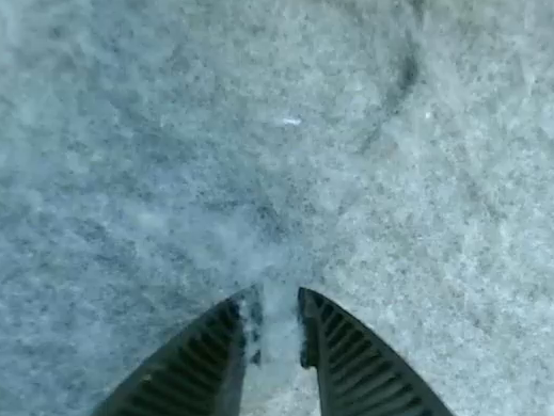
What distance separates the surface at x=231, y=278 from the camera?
That's 0.131 meters.
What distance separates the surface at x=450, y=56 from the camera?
That's 0.141 meters.
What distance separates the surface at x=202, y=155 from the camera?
That's 0.132 meters.
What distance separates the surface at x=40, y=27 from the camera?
That's 0.131 meters.
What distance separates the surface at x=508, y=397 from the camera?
That's 0.135 meters.
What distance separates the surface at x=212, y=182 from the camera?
That's 0.132 meters.
